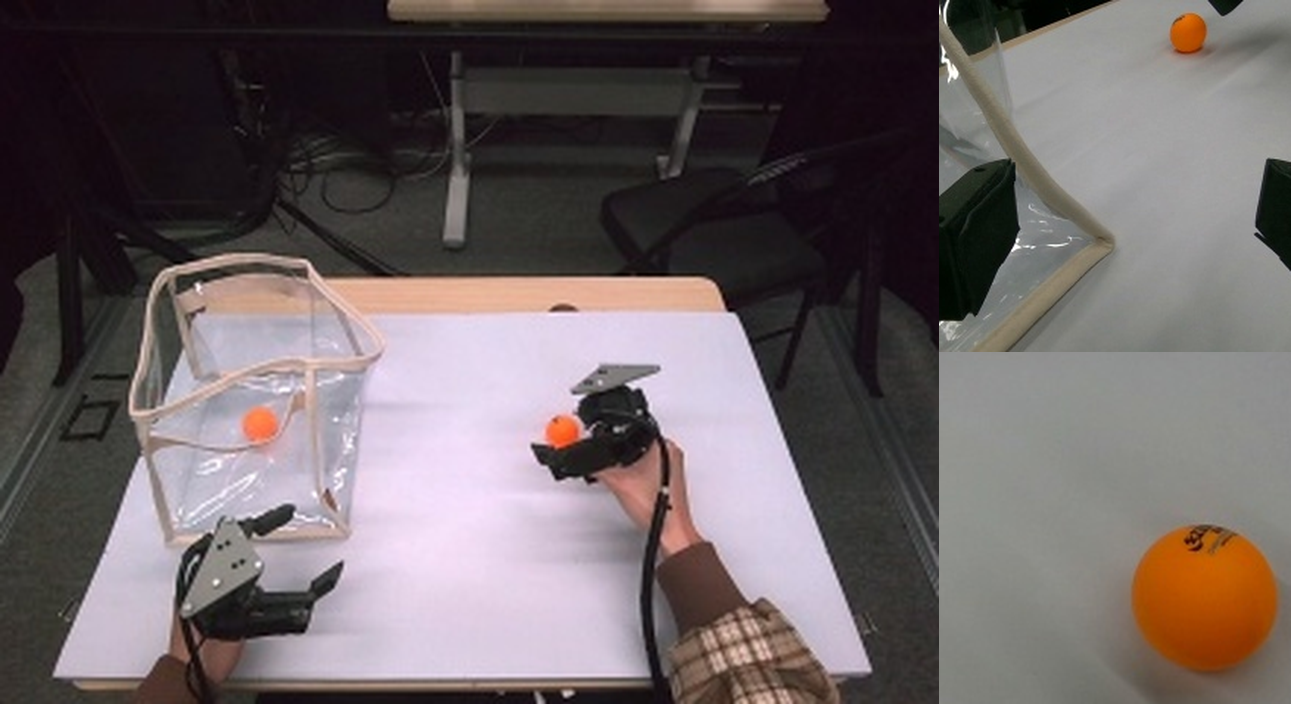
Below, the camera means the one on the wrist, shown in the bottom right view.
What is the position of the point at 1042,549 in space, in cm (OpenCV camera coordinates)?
(-2.5, 0.7, 16.4)

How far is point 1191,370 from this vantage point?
0.20 m

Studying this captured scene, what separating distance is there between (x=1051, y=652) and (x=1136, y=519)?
0.179 ft

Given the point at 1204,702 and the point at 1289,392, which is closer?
the point at 1204,702

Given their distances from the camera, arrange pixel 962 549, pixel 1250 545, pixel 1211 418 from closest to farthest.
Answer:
1. pixel 1250 545
2. pixel 962 549
3. pixel 1211 418

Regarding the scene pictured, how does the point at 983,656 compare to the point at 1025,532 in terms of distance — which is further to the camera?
the point at 1025,532

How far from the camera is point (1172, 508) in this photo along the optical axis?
172mm

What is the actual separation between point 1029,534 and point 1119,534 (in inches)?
1.24

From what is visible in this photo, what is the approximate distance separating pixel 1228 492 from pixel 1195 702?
75 mm

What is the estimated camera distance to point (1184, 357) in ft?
0.69

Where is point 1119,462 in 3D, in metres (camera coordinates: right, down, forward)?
(0.002, -0.025, 0.181)

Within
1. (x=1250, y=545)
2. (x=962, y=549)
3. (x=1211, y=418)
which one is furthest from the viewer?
(x=1211, y=418)

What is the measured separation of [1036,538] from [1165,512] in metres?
0.05

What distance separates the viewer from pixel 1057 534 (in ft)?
0.55

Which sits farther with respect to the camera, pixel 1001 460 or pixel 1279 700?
pixel 1001 460

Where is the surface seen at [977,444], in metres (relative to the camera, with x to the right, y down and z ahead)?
(-0.054, -0.033, 0.186)

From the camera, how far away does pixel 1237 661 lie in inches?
4.98

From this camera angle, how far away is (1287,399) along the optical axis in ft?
0.65

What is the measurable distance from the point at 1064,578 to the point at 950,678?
46 millimetres

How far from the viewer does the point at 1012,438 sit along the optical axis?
0.614 feet

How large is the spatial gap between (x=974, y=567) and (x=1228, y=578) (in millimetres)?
86

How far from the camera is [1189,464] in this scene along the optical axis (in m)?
0.18

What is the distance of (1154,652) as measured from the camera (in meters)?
0.15
